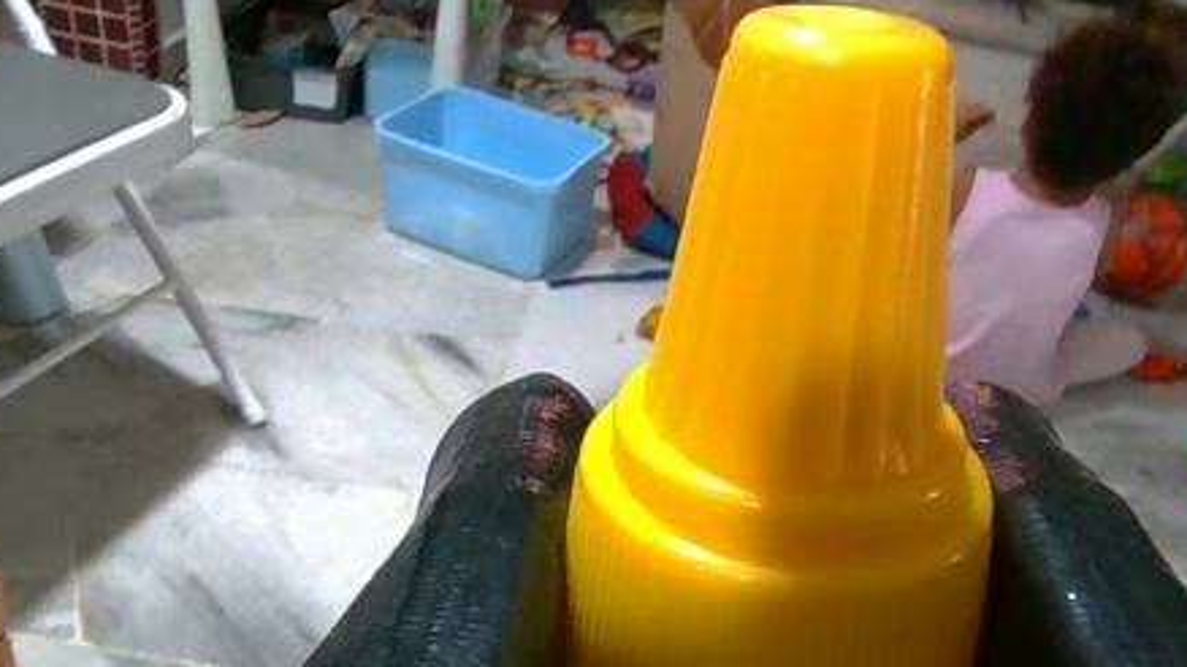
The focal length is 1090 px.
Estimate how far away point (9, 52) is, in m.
1.00
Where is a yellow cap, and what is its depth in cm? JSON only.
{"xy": [781, 508], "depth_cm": 6.5}
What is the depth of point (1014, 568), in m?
0.07
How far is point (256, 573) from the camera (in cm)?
104.2
